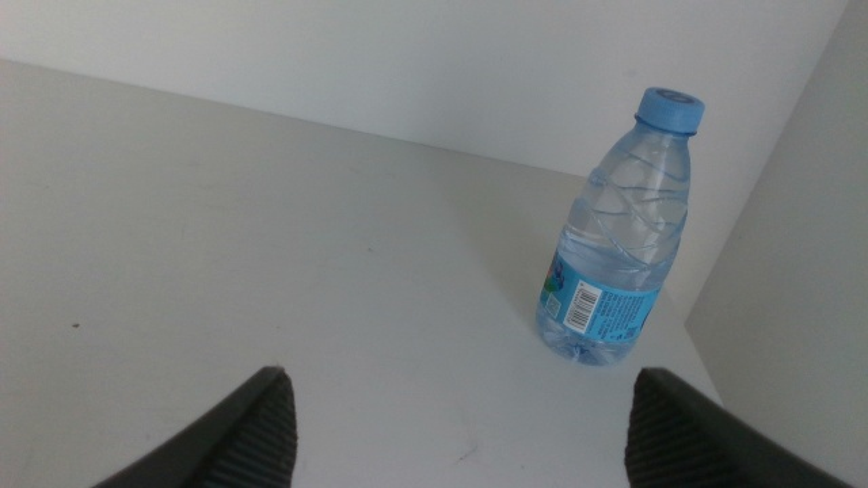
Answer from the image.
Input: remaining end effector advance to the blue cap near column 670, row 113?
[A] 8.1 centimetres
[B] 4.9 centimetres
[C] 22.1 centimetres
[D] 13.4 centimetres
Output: C
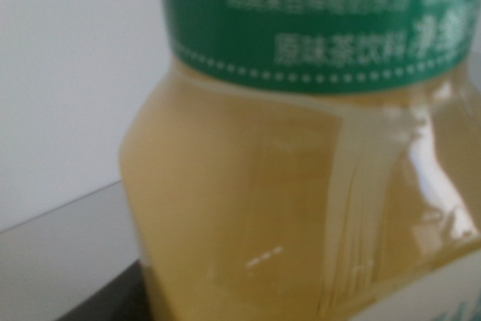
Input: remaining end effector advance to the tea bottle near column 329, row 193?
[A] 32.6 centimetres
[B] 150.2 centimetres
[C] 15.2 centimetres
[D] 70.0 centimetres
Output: C
